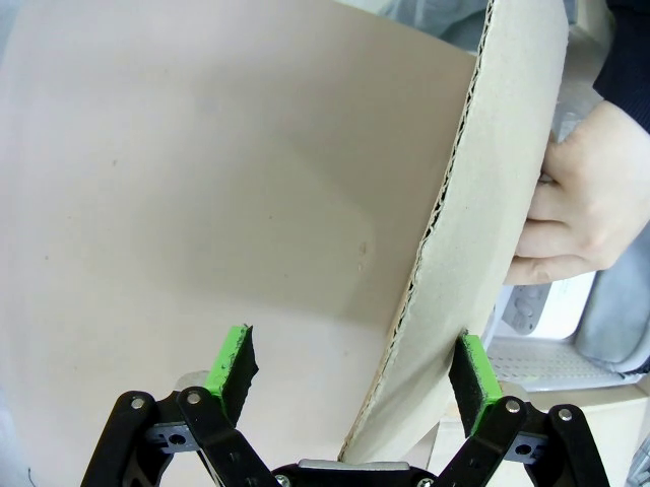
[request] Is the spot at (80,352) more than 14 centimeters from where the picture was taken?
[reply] Yep.
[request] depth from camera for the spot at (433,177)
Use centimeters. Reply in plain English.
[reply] The depth of the spot at (433,177) is 26.9 centimeters.
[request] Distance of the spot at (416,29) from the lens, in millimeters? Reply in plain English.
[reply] Measured from the camera, the spot at (416,29) is 235 millimeters away.
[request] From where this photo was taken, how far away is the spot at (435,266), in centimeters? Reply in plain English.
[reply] From the viewpoint of this photo, the spot at (435,266) is 11.4 centimeters away.
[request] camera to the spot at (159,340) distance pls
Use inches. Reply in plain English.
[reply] The spot at (159,340) has a depth from the camera of 10.5 inches.
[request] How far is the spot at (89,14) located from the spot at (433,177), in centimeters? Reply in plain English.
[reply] Taking depth into account, the spot at (89,14) and the spot at (433,177) are 28.8 centimeters apart.
